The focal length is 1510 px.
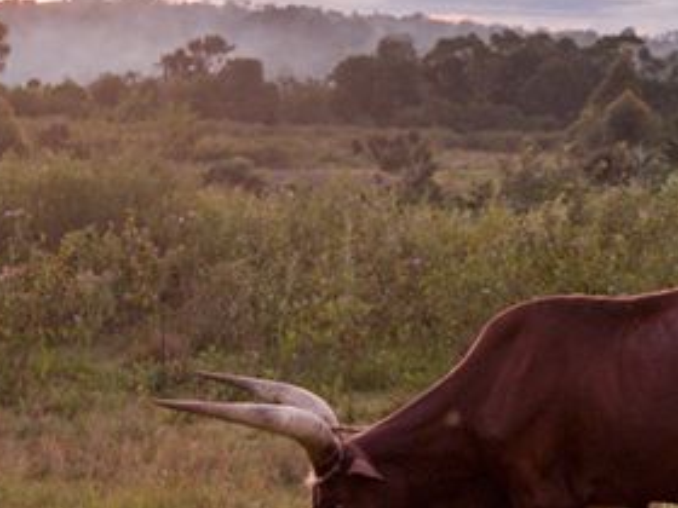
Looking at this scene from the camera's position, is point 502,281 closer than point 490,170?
Yes

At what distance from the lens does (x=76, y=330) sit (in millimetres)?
12130

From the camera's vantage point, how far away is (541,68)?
2089 inches

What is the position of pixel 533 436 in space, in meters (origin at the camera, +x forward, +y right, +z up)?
(5.23, 0.68, -0.64)

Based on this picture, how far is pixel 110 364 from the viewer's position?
1147cm

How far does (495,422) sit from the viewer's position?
5.27 meters

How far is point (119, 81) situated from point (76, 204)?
126 ft

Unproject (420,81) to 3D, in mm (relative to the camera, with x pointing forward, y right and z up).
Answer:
(54117, 2909, 6186)

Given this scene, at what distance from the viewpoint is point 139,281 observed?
1258cm

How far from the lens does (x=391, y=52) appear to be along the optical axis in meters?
54.8

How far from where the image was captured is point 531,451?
17.1 ft

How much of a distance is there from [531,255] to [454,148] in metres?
32.2

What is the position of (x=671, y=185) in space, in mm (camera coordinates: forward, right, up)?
(15808, 3538, 742)

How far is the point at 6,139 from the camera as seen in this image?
104 feet

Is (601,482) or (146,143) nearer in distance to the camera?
(601,482)

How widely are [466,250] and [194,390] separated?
285cm

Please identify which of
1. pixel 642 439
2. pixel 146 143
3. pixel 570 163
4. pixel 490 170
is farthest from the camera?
pixel 490 170

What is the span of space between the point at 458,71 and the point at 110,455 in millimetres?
46648

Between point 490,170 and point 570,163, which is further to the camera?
point 490,170

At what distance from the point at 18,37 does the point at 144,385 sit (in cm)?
7096

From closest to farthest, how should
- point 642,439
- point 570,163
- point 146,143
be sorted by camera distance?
point 642,439
point 570,163
point 146,143

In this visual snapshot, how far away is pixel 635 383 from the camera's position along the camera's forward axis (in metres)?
5.12

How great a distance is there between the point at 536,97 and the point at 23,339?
42.3 m
